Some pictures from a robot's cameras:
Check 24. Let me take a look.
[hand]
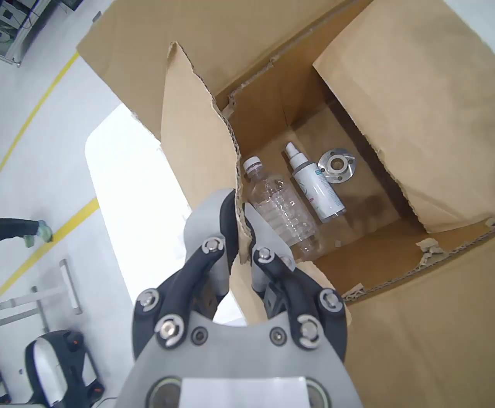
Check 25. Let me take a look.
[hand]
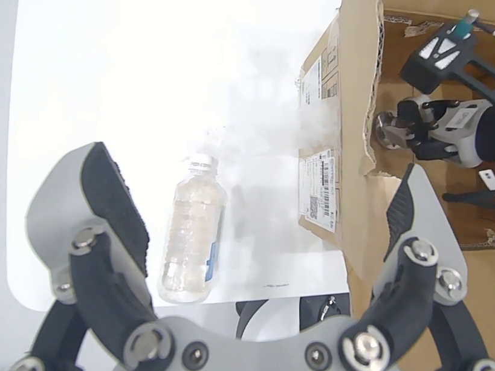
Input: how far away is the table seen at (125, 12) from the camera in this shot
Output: Roughly 412 mm.
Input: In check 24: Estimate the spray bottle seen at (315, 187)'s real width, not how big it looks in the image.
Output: Roughly 39 mm.
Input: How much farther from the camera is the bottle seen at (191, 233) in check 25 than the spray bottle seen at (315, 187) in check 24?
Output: 77 mm.
